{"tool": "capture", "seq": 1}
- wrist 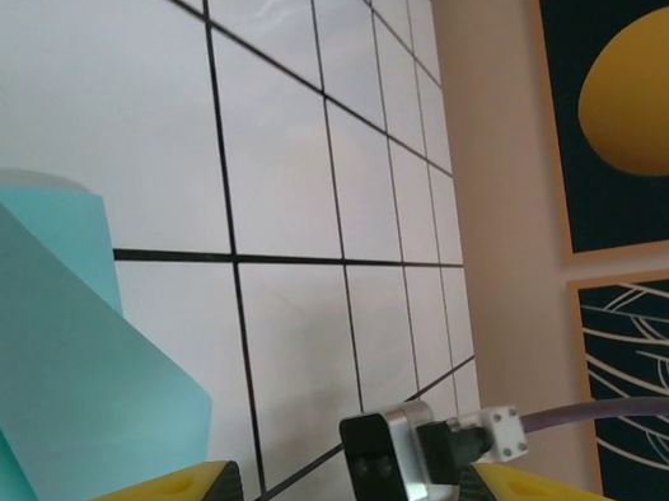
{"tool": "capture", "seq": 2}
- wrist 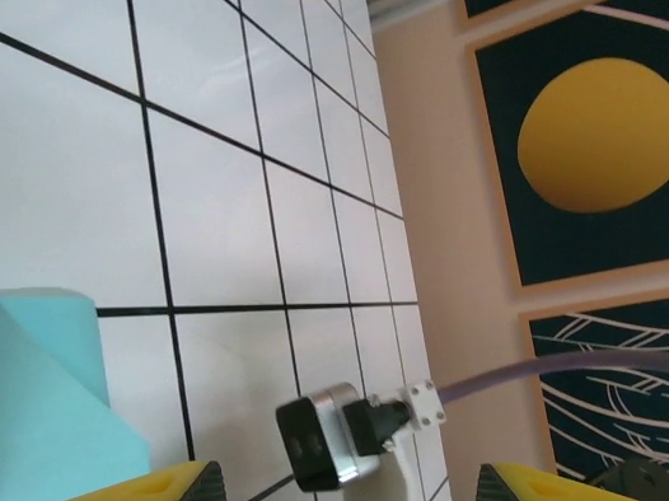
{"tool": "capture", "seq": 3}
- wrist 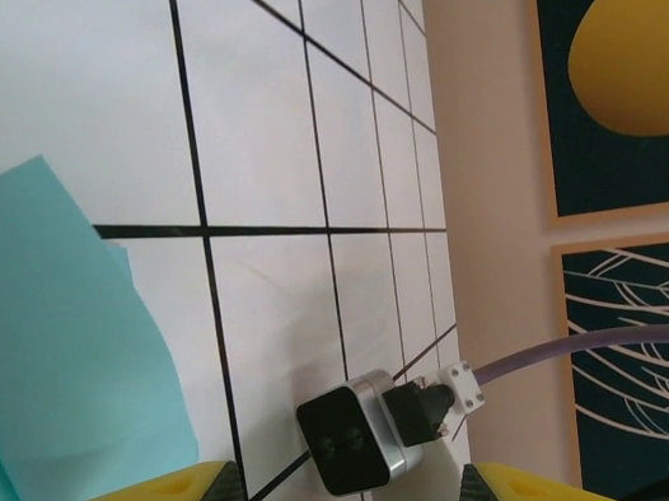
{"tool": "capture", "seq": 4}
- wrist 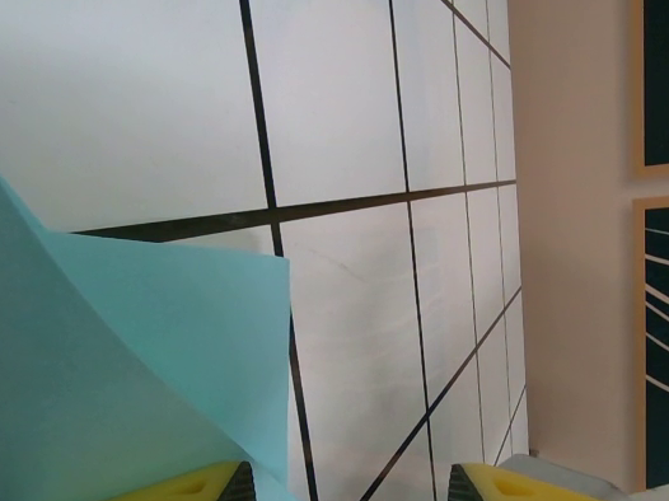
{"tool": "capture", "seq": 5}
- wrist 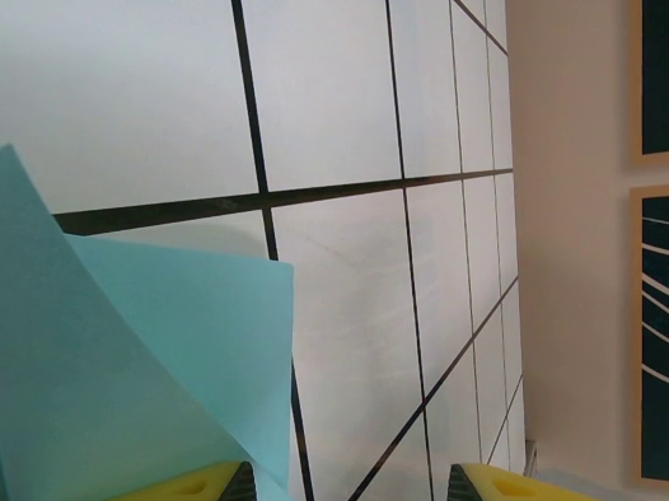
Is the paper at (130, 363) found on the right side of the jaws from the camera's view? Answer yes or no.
No
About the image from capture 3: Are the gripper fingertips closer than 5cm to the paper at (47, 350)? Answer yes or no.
No
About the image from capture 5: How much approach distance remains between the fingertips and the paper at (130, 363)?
Roughly 0.5cm
